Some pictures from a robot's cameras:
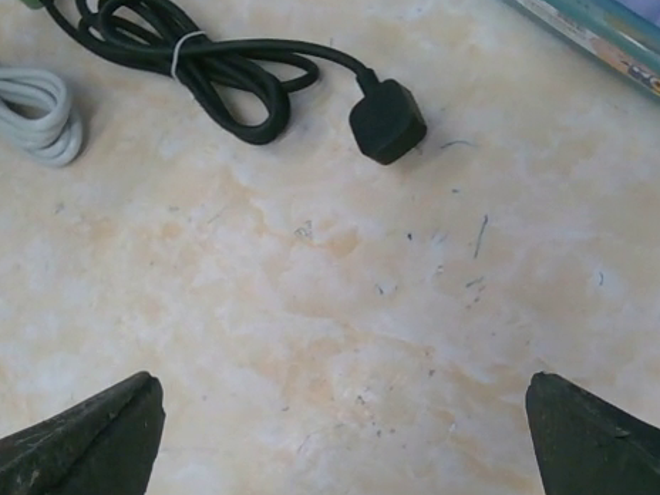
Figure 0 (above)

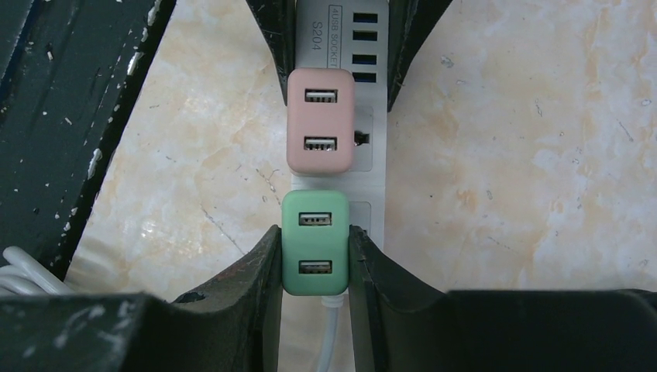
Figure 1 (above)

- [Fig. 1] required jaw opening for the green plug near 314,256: 25 mm
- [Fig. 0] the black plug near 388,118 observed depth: 317 mm
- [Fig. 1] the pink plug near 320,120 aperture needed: 25 mm
